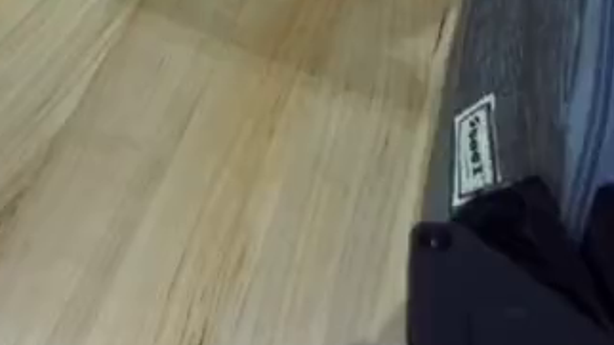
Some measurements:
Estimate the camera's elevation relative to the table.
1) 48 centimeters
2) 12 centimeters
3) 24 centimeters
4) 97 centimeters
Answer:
3
